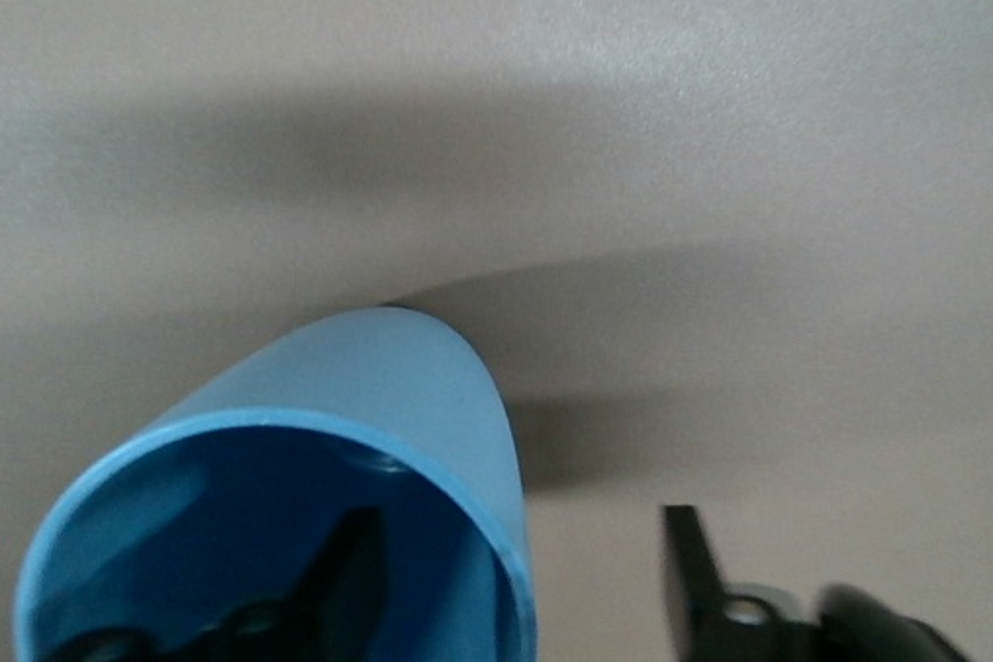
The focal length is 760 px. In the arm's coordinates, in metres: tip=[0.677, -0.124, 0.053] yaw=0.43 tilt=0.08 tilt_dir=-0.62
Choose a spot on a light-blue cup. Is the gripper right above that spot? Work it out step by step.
Light-blue cup: at (373, 406)
Where the gripper would land: (521, 533)
Gap right in the image ≈ -0.022 m
Gap up in the image ≈ 0.043 m
Image right, in the arm's axes = (cos(yaw), sin(yaw)) = (cos(0.43), sin(0.43)) = (0.909, 0.417)
Image up, in the arm's axes = (-sin(yaw), cos(yaw)) = (-0.417, 0.909)
Move = gap right × image right + gap up × image up = -0.022 × (0.909, 0.417) + 0.043 × (-0.417, 0.909) = (-0.038, 0.030) m
New position = tip + move = (0.677, -0.124) + (-0.038, 0.030) = (0.639, -0.094) m
Length of the move = √((-0.038)² + 0.030²) = 0.048 m
Lined up (within 0.02 m)? 0.048 ≥ 0.02, so no
